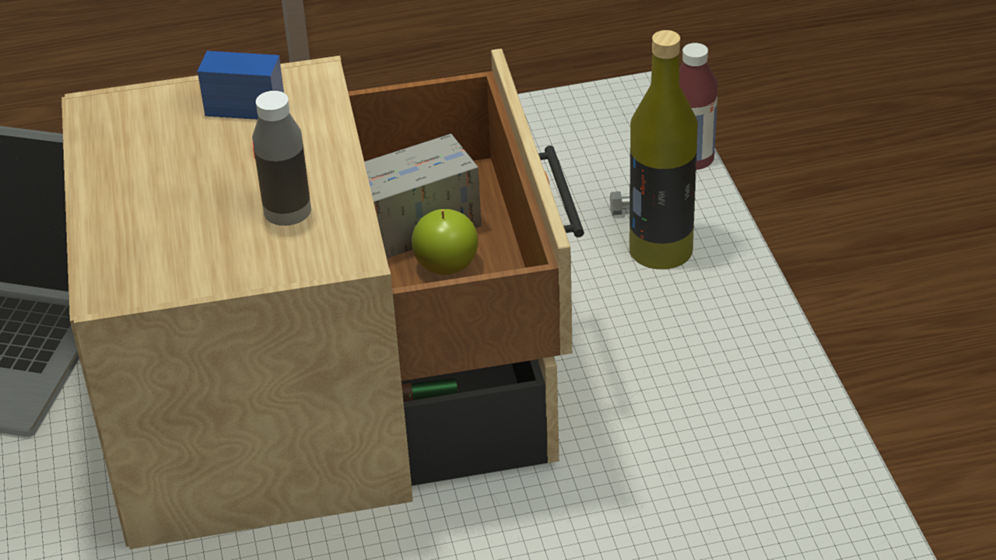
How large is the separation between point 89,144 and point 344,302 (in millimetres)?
354

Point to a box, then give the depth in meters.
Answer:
(422,188), 2.012 meters

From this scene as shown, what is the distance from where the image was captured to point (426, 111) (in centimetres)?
211.6

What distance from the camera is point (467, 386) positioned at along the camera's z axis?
211.6cm

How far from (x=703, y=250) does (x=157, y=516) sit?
734 millimetres

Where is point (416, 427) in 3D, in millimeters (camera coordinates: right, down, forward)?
(-83, 150, 1958)

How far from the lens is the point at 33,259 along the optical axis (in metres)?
2.249

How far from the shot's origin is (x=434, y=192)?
202.3 cm

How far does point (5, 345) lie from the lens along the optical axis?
2.192 m

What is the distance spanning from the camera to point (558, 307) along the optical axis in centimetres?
188.8

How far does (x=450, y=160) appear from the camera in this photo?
203.9 centimetres

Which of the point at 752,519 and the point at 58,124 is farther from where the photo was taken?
the point at 58,124

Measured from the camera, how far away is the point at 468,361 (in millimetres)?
1912

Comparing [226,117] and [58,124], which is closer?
[226,117]

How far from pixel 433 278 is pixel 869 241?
179.3 centimetres

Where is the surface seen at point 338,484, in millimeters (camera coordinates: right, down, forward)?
(-163, 209, 1969)

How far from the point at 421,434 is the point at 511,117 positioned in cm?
34.4

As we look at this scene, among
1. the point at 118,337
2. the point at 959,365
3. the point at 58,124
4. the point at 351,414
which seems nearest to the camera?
the point at 118,337
